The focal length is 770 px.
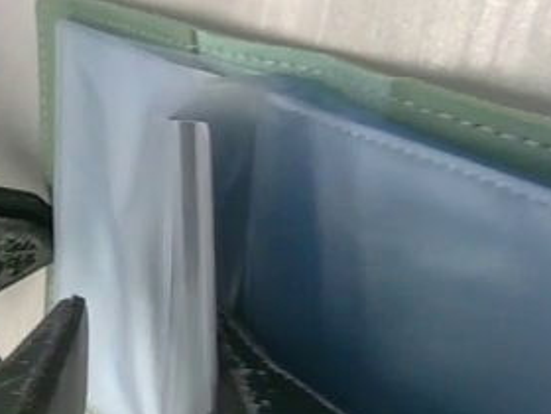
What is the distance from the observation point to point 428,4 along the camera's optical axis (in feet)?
0.35

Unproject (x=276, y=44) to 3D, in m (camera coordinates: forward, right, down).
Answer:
(0.128, 0.000, -0.027)

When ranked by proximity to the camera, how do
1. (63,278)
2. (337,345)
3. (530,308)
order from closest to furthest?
(530,308)
(337,345)
(63,278)

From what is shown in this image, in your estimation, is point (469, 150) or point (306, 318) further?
point (306, 318)

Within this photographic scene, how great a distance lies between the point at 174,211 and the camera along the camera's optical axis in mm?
139

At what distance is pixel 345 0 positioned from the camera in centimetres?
11.6

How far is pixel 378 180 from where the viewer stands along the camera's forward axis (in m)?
0.11

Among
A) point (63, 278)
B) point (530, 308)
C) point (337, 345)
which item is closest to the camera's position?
point (530, 308)

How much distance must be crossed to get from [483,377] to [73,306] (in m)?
0.07

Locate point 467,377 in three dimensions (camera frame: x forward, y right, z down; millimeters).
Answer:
(105, 25, 22)

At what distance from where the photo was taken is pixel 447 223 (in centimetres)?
10.3

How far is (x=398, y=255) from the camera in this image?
110mm

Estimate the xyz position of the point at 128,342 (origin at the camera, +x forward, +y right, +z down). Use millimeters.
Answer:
(162, -31, 29)

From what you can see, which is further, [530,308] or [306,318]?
[306,318]

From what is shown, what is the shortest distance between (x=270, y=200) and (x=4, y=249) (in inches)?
3.25

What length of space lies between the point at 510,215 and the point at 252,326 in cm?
5.3

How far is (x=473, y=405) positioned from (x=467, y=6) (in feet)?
0.17

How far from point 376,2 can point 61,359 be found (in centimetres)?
6.8

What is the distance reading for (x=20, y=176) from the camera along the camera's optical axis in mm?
207

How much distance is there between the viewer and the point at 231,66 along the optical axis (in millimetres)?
133

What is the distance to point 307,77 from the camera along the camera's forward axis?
123mm
